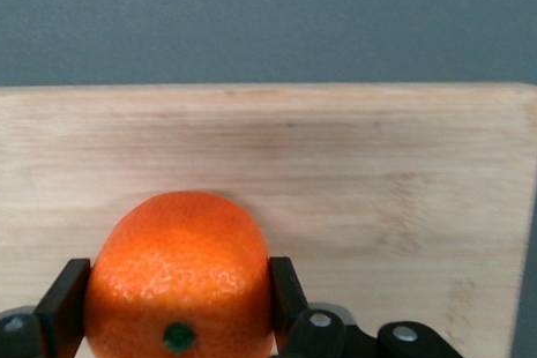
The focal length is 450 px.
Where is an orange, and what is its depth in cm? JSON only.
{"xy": [178, 328], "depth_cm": 12.7}
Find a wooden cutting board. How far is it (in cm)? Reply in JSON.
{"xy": [394, 189], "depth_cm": 18.5}
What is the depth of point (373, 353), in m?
0.107
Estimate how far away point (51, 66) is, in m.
0.186
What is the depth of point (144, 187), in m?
0.187
